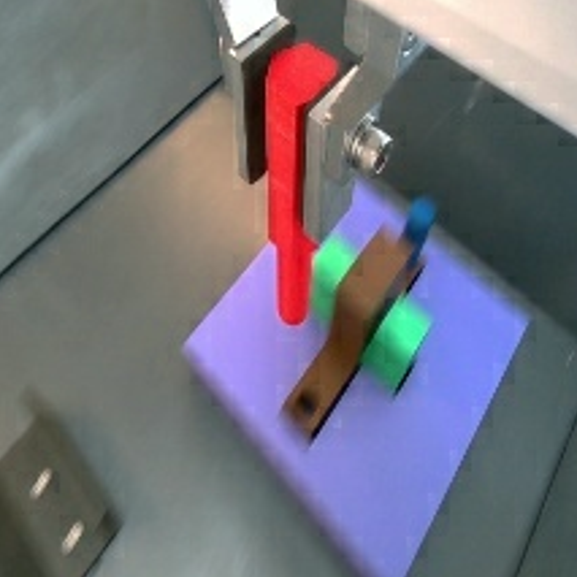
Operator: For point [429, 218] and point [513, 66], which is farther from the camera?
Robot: Point [429, 218]
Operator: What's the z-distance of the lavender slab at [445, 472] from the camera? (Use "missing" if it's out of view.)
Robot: 13.8 inches
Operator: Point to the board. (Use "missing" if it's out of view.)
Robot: [407, 451]
